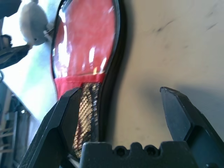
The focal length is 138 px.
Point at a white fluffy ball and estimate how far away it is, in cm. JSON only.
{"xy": [33, 22], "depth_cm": 30.4}
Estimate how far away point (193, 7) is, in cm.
14.3
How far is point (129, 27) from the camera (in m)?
0.197
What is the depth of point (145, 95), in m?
0.170
